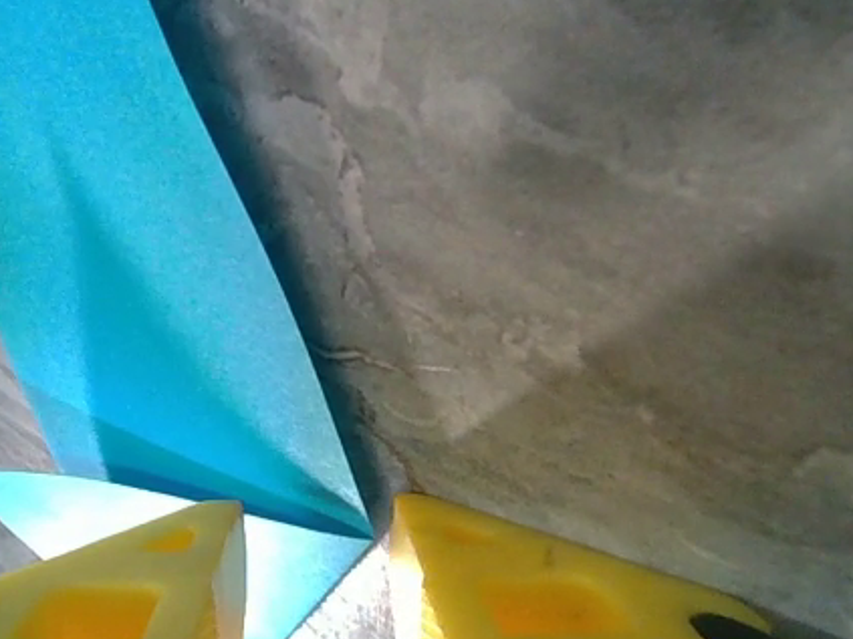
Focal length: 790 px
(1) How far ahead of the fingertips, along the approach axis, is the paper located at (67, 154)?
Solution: 3.0 cm forward.
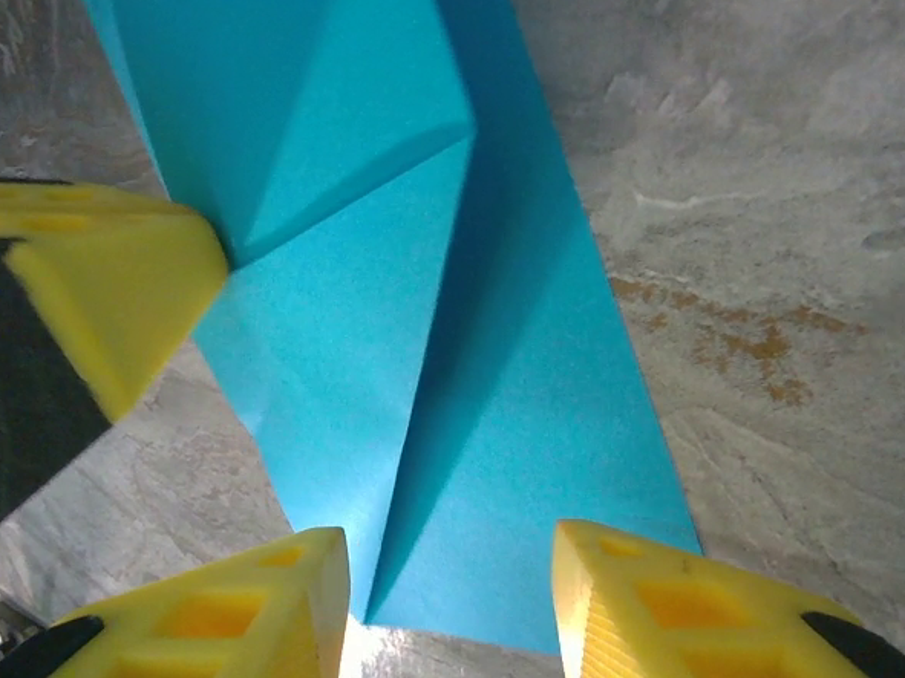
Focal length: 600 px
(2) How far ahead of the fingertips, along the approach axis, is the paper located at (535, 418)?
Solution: 2.0 cm forward.
